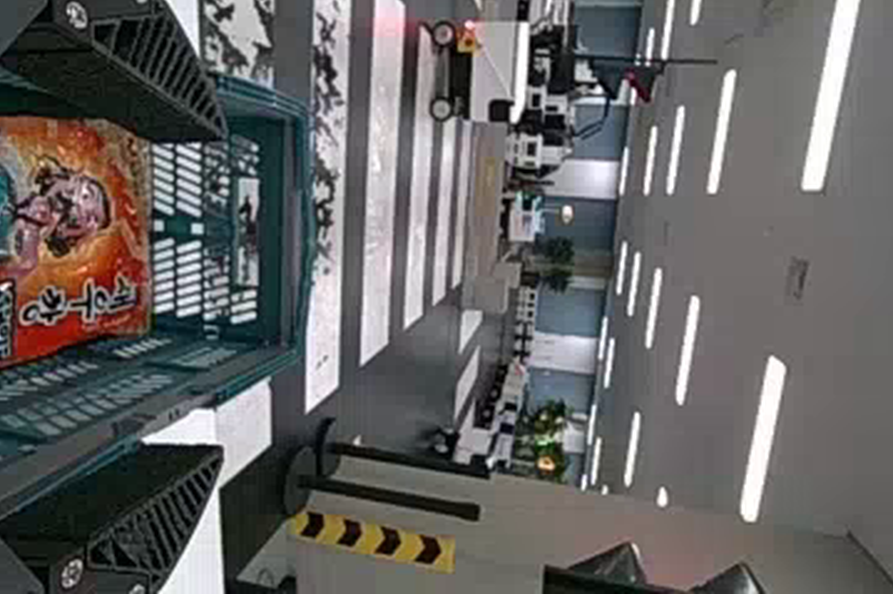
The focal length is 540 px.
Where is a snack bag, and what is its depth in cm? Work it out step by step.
Pixel: (60, 170)
Opposite edges: (59, 119), (62, 345)
Size in the image = √((62 - 59)² + (345 - 119)²) = 226 px
Actual size ≈ 14.9 cm
Depth = focal length × actual size / size in the image = 540 × 14.9 / 226 = 35.6 cm
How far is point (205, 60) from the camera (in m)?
1.645
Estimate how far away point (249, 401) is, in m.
2.106
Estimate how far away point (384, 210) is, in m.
3.446
